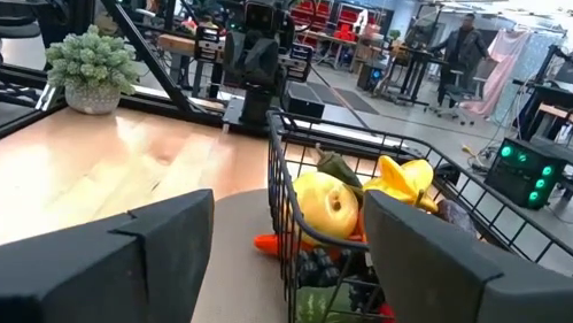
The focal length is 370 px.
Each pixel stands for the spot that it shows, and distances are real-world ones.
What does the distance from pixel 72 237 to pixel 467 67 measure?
19.607ft

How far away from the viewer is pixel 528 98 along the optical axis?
3835 millimetres

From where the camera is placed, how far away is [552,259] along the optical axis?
2536 millimetres

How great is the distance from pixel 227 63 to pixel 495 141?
505.3 cm

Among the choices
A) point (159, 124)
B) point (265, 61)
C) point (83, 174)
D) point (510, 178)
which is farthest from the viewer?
point (510, 178)

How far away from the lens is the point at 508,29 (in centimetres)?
504.6

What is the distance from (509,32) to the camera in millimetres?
4954

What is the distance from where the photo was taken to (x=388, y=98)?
18.791 feet

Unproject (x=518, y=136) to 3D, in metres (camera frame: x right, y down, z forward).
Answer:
(2.348, -0.262, 3.924)

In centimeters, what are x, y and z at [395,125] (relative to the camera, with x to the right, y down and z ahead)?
(132.3, -44.0, 464.5)

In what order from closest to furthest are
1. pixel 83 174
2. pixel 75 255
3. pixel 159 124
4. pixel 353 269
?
pixel 75 255, pixel 353 269, pixel 83 174, pixel 159 124

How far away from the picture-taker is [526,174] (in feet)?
11.60

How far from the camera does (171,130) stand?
26.50 inches

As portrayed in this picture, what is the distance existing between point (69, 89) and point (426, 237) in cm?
67.5

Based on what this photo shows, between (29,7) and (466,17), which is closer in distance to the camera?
(29,7)

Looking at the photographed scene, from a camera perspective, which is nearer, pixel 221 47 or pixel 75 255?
pixel 75 255

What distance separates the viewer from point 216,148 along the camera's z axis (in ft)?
2.11

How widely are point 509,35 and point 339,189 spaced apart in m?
5.66

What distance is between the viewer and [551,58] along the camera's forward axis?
12.679 ft

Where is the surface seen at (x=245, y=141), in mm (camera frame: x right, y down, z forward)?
(-80, -38, 708)

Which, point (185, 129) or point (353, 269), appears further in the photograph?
point (185, 129)

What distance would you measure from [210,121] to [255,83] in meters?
0.12

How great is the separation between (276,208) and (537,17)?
6047 millimetres
